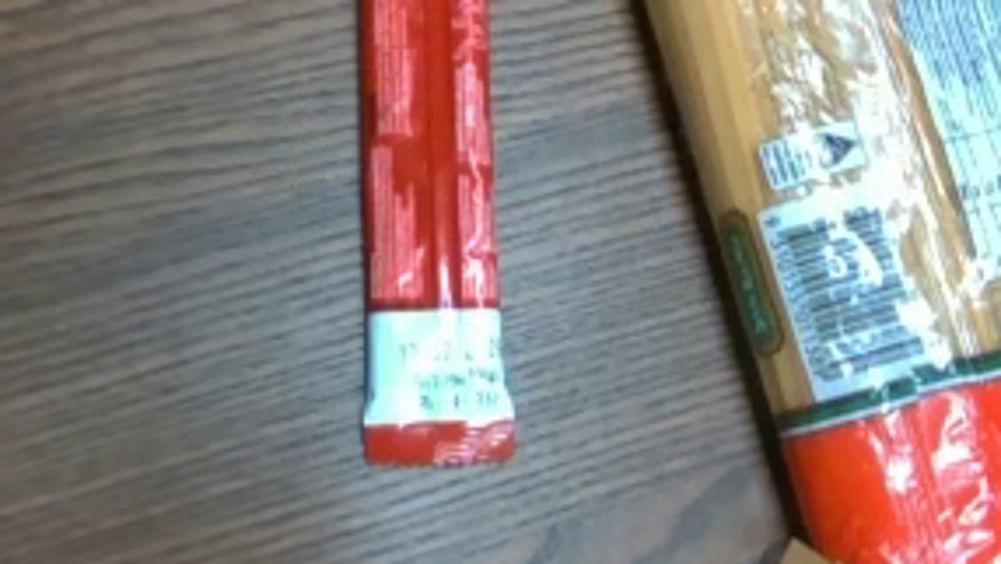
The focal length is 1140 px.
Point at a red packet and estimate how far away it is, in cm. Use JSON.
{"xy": [442, 411], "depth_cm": 25.0}
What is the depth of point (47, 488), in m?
0.242
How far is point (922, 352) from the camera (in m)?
0.244
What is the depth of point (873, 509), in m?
0.245
